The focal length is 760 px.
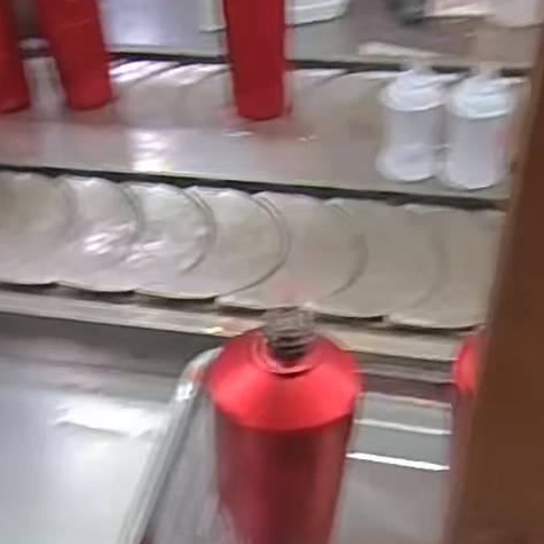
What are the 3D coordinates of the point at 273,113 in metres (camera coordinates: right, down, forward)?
(0.001, -0.195, 0.953)

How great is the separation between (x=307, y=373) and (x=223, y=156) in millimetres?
548

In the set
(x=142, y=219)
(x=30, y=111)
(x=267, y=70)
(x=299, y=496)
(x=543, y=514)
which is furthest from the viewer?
(x=30, y=111)

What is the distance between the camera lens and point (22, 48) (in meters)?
0.984

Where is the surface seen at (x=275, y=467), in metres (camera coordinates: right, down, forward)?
(0.002, 0.109, 0.419)

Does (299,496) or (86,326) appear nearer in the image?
(299,496)

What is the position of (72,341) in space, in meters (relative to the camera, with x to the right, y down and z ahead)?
(-0.186, 0.065, 0.704)

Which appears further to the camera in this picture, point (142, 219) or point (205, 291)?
point (142, 219)

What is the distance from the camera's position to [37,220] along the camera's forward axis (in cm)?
81.7

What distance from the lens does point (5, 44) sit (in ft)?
3.154

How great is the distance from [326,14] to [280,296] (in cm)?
64.8

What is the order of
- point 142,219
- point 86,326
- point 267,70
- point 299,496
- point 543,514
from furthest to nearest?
1. point 267,70
2. point 142,219
3. point 86,326
4. point 299,496
5. point 543,514

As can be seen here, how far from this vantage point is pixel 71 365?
71.4cm

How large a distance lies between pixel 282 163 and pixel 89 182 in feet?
0.719

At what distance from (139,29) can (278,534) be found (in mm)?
1489

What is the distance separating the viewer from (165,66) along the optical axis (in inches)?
41.73

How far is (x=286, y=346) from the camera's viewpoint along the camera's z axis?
0.390m

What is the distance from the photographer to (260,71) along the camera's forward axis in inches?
35.57

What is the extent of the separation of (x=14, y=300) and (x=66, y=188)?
18.1 centimetres

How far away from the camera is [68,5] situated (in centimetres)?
94.1

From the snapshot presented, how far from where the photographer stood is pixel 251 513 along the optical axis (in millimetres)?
443

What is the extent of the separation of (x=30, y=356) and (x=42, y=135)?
0.331 m
